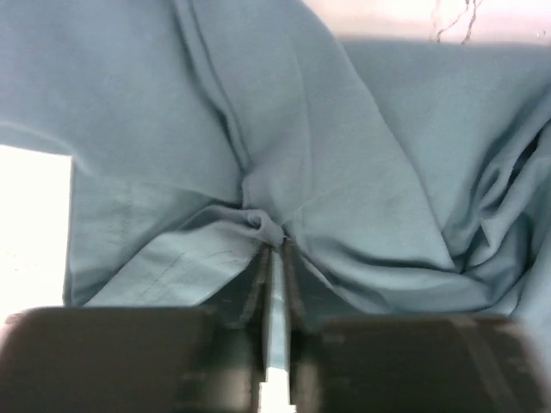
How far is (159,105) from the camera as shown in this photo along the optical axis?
116 millimetres

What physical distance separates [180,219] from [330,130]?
7.9 cm

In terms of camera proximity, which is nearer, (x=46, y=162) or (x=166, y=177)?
(x=166, y=177)

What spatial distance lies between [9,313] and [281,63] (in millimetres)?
193

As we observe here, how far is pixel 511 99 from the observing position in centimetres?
14.7

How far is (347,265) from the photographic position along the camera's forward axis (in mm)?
168

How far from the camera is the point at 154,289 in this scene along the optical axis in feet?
0.55

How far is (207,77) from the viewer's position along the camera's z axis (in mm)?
117

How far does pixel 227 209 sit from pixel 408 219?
3.32 inches

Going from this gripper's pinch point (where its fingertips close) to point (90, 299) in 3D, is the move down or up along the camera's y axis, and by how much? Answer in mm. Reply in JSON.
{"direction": "down", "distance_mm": 27}

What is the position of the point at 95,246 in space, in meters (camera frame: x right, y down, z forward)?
(-0.088, 0.018, 0.160)

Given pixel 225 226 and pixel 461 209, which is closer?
pixel 225 226

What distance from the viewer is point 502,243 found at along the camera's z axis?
16.8 cm

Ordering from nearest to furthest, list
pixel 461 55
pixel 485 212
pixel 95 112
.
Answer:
pixel 95 112, pixel 461 55, pixel 485 212

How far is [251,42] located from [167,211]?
82mm

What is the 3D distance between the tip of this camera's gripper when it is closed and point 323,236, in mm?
25

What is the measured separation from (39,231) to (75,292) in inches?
1.36

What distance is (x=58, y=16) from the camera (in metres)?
0.11

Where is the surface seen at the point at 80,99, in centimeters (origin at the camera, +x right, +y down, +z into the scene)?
(-6.6, -3.6, 11.0)

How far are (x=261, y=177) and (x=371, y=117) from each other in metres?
0.05

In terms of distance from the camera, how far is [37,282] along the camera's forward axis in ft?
0.57

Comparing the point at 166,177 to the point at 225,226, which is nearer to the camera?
the point at 166,177

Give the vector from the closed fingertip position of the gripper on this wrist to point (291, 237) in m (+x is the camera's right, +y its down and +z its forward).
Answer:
(0.007, -0.005, 0.006)

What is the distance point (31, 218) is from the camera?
0.521 feet

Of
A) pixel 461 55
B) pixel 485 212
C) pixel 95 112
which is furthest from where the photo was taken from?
pixel 485 212

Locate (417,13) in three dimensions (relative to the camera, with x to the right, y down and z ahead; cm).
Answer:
(5.8, -8.2, 14.0)

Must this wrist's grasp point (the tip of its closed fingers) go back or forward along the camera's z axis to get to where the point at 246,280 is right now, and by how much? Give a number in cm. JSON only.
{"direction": "back", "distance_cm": 5.0}
